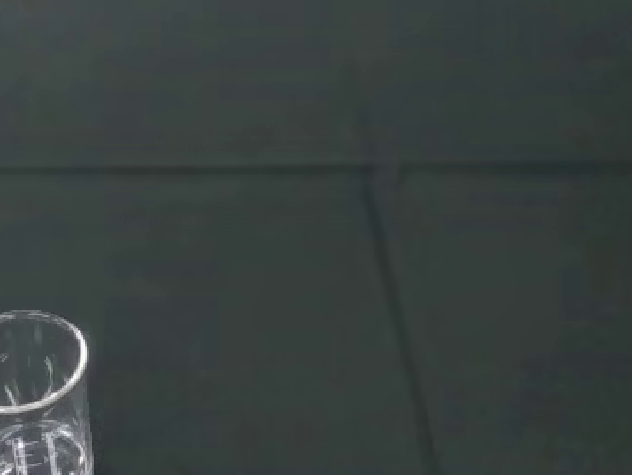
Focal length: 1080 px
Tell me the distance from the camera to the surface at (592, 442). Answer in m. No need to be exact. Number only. 0.64
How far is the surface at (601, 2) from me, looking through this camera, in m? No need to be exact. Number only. 1.04
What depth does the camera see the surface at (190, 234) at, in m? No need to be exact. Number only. 0.75
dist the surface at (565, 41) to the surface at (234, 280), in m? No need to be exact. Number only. 0.43
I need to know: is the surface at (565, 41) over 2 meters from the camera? No
